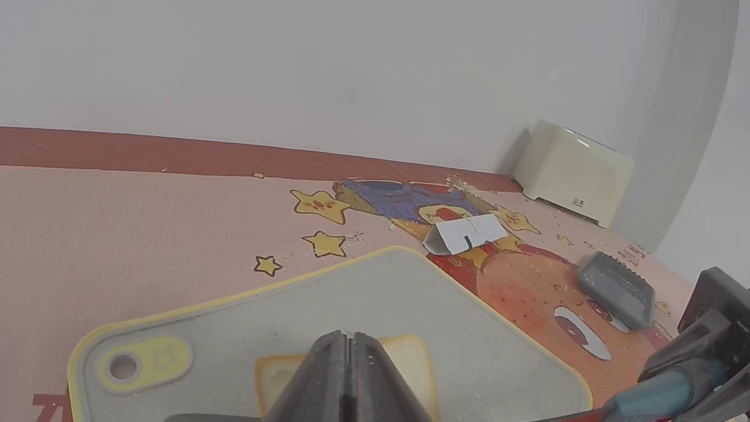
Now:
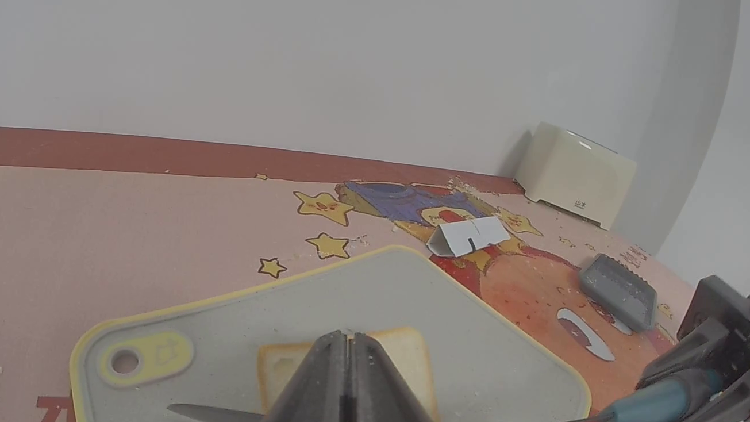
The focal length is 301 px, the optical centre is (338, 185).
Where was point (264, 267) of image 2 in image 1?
[260, 265]
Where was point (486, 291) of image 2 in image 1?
[483, 290]
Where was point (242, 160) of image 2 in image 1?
[239, 158]
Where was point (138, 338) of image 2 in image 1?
[136, 343]
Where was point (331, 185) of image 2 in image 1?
[329, 184]
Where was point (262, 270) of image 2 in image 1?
[258, 268]
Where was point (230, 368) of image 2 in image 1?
[225, 366]
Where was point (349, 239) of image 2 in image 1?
[345, 237]
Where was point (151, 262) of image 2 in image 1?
[147, 260]
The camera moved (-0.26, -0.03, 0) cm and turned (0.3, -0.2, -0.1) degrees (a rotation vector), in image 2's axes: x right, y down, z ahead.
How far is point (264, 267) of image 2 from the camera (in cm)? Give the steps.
In image 1: (260, 265)
Lens distortion: small
Corrected for the turn = (260, 265) rotated by (-0.3, 0.2, 0.1) degrees = (261, 266)
Shift in x = 261 - 264 = -3 px, too small to triangulate
Depth ≈ 20.5 cm
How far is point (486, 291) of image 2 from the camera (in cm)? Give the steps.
In image 1: (483, 290)
Lens distortion: too large to triangulate
Depth ≈ 23.7 cm
